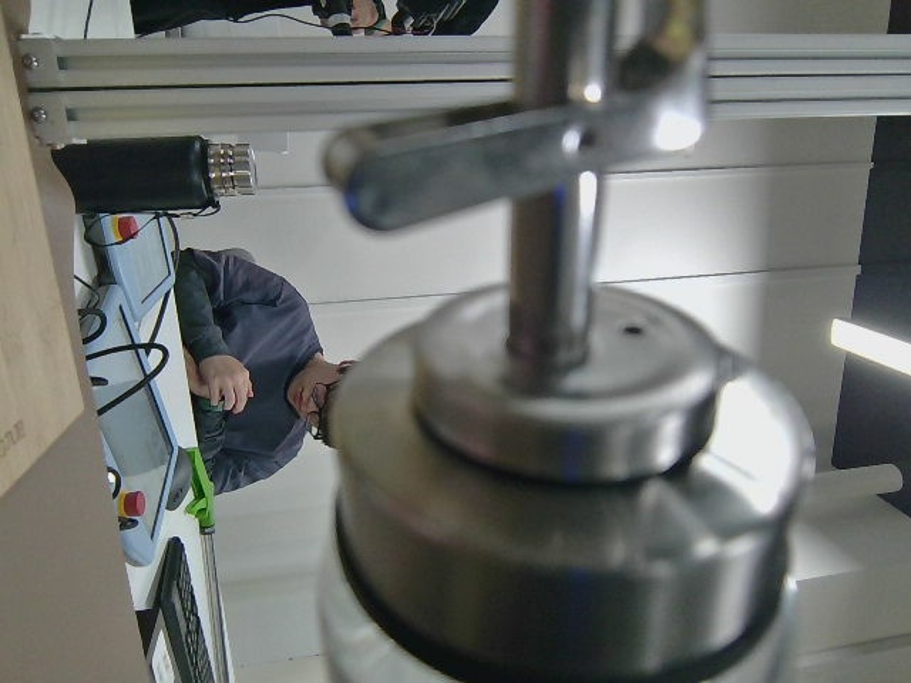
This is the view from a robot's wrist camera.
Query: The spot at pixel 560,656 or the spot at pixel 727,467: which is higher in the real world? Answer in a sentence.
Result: The spot at pixel 727,467 is higher.
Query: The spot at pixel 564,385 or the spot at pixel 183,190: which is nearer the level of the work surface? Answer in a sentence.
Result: It's the spot at pixel 183,190.
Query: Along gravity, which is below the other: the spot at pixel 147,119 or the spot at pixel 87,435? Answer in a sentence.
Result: It's the spot at pixel 87,435.
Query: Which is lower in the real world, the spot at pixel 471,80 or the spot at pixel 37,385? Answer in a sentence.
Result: It's the spot at pixel 37,385.
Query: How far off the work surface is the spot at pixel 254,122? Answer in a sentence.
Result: Its height is 13.3 centimetres.
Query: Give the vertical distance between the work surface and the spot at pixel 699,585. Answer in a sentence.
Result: It's 24.1 centimetres up.
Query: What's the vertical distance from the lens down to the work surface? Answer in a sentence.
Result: The camera is at 15.6 centimetres.
